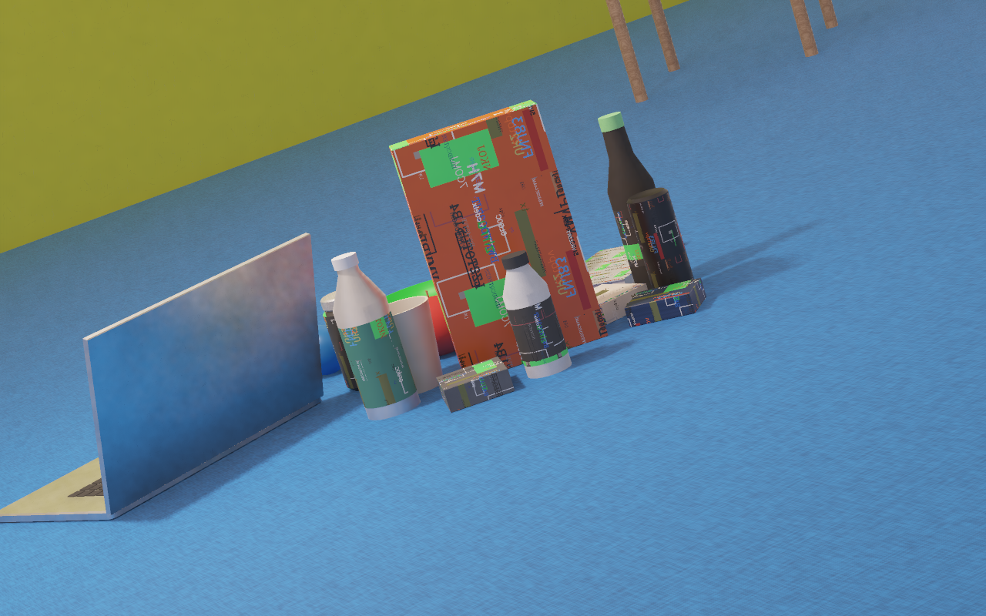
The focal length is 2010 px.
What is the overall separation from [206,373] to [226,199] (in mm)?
2649

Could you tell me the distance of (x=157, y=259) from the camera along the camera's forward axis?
4.276m

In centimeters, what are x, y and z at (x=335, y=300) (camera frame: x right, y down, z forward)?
(-18.3, -0.9, 233.2)

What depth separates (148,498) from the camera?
231.0 cm

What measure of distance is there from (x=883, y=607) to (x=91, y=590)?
0.932 metres

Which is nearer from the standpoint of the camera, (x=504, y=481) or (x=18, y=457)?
(x=504, y=481)

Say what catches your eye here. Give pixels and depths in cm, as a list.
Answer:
- bottle (533, 318): 228.5 cm

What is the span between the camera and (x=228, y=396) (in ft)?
7.809

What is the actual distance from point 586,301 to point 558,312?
3.6 cm

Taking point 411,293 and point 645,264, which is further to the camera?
point 411,293

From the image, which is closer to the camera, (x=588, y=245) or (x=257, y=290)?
(x=257, y=290)

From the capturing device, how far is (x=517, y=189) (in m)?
2.352

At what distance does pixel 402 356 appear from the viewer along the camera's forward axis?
2.344 metres

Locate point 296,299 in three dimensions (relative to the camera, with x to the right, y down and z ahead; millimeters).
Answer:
(-238, -11, 2438)

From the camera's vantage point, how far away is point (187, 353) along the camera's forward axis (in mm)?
2307

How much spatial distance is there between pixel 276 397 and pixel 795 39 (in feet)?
7.940

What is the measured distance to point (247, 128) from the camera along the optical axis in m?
5.658

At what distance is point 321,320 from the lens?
3046 millimetres
